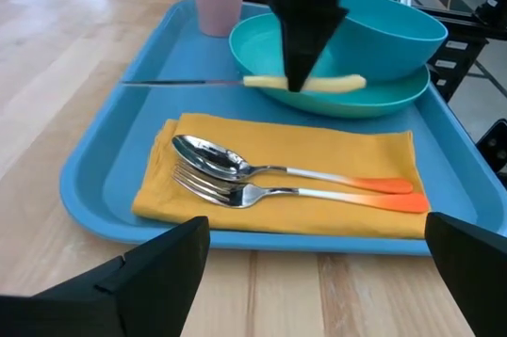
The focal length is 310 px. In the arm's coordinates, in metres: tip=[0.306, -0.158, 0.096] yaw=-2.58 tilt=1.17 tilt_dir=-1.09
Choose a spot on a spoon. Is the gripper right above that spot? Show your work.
Spoon: pixel (209, 152)
Spot straight below the gripper: (267, 332)
Gap right in the image ≈ -0.058 m
Gap up in the image ≈ 0.124 m
Image right, in the arm's axes = (cos(yaw), sin(yaw)) = (cos(-2.58), sin(-2.58)) = (-0.846, -0.533)
Image up, in the arm's axes = (-sin(yaw), cos(yaw)) = (0.533, -0.846)
Move = gap right × image right + gap up × image up = -0.058 × (-0.846, -0.533) + 0.124 × (0.533, -0.846) = (0.115, -0.074) m
Target = tip + move = (0.306, -0.158) + (0.115, -0.074) = (0.421, -0.232) m
Length of the move = √(0.115² + (-0.074)²) = 0.137 m
Lined up (within 0.02 m)? 0.137 ≥ 0.02, so no
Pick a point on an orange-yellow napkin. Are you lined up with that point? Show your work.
Orange-yellow napkin: pixel (294, 201)
Spot straight below the gripper: (267, 332)
Gap right in the image ≈ 0.014 m
Gap up in the image ≈ 0.094 m
Image right, in the arm's axes = (cos(yaw), sin(yaw)) = (cos(-2.58), sin(-2.58)) = (-0.846, -0.533)
Image up, in the arm's axes = (-sin(yaw), cos(yaw)) = (0.533, -0.846)
Move = gap right × image right + gap up × image up = 0.014 × (-0.846, -0.533) + 0.094 × (0.533, -0.846) = (0.038, -0.087) m
Target = tip + move = (0.306, -0.158) + (0.038, -0.087) = (0.344, -0.245) m
Length of the move = √(0.038² + (-0.087)²) = 0.095 m
Lined up (within 0.02 m)? 0.095 ≥ 0.02, so no
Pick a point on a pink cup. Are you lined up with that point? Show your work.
Pink cup: pixel (219, 12)
Spot straight below the gripper: (267, 332)
Gap right in the image ≈ -0.097 m
Gap up in the image ≈ 0.398 m
Image right, in the arm's axes = (cos(yaw), sin(yaw)) = (cos(-2.58), sin(-2.58)) = (-0.846, -0.533)
Image up, in the arm's axes = (-sin(yaw), cos(yaw)) = (0.533, -0.846)
Move = gap right × image right + gap up × image up = -0.097 × (-0.846, -0.533) + 0.398 × (0.533, -0.846) = (0.294, -0.285) m
Target = tip + move = (0.306, -0.158) + (0.294, -0.285) = (0.600, -0.443) m
Length of the move = √(0.294² + (-0.285)²) = 0.409 m
Lined up (within 0.02 m)? 0.409 ≥ 0.02, so no
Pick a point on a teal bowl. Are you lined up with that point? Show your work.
Teal bowl: pixel (361, 36)
Spot straight below the gripper: (267, 332)
Gap right in the image ≈ 0.068 m
Gap up in the image ≈ 0.253 m
Image right, in the arm's axes = (cos(yaw), sin(yaw)) = (cos(-2.58), sin(-2.58)) = (-0.846, -0.533)
Image up, in the arm's axes = (-sin(yaw), cos(yaw)) = (0.533, -0.846)
Move = gap right × image right + gap up × image up = 0.068 × (-0.846, -0.533) + 0.253 × (0.533, -0.846) = (0.077, -0.250) m
Target = tip + move = (0.306, -0.158) + (0.077, -0.250) = (0.383, -0.408) m
Length of the move = √(0.077² + (-0.250)²) = 0.262 m
Lined up (within 0.02 m)? 0.262 ≥ 0.02, so no
